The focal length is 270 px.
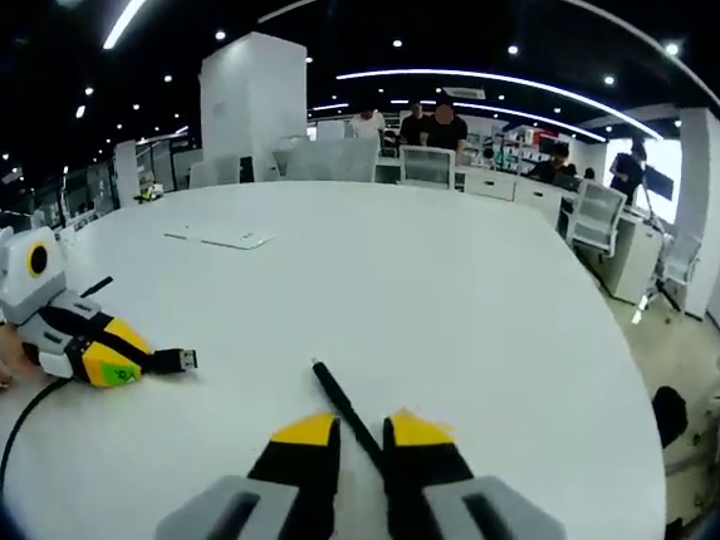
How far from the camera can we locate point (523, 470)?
82 millimetres

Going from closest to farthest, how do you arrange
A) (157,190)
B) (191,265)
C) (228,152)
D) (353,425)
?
(353,425)
(191,265)
(157,190)
(228,152)

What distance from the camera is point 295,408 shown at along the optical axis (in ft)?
0.410

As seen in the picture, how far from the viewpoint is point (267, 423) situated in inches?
4.52

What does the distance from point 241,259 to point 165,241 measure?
9.49 inches

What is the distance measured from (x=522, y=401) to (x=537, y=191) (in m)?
2.103

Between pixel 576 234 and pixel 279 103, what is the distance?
3.443 m

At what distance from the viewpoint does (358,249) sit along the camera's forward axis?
324mm

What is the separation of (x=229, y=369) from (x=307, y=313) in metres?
0.077

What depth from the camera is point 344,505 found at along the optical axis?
0.255ft

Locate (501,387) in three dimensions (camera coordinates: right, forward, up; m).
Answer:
(0.087, 0.132, -0.070)

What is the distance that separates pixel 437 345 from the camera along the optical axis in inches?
6.67

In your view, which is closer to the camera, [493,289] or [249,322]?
[249,322]

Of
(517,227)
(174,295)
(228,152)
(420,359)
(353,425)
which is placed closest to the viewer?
(353,425)

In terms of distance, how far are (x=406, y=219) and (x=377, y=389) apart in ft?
1.170

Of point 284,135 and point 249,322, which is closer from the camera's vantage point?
point 249,322

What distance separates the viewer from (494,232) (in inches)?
15.66

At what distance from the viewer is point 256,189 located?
89.0 centimetres

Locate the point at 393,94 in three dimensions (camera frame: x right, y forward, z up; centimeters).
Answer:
(71.7, 472.7, 376.7)

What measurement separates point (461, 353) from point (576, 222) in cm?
217.4

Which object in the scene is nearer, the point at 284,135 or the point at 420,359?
the point at 420,359

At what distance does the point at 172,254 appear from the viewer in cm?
33.5

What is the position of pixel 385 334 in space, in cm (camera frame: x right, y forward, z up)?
(1.8, 18.2, -4.5)
